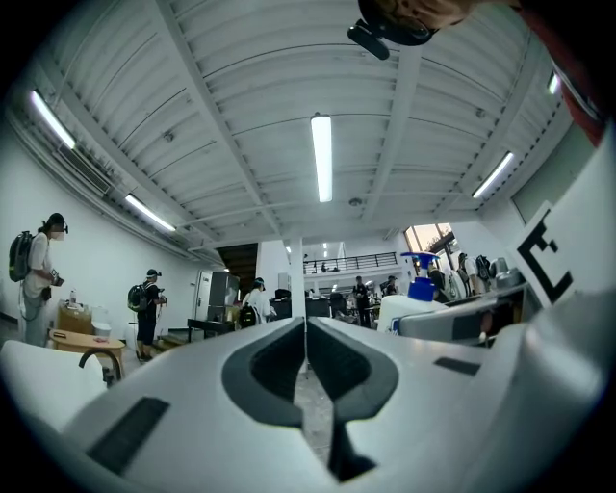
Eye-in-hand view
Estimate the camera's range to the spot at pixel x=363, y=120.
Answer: Somewhere near 1.3 m.
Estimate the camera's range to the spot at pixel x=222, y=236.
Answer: Somewhere near 3.2 m.
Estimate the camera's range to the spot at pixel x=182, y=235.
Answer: Somewhere near 3.0 m.
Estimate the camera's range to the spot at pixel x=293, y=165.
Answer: Somewhere near 1.8 m.
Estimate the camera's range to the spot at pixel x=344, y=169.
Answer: Somewhere near 1.9 m.
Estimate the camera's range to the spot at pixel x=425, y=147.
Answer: Somewhere near 1.5 m.
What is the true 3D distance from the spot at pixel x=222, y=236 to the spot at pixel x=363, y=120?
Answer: Looks like 3.5 m.
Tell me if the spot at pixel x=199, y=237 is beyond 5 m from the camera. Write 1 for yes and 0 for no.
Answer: 0
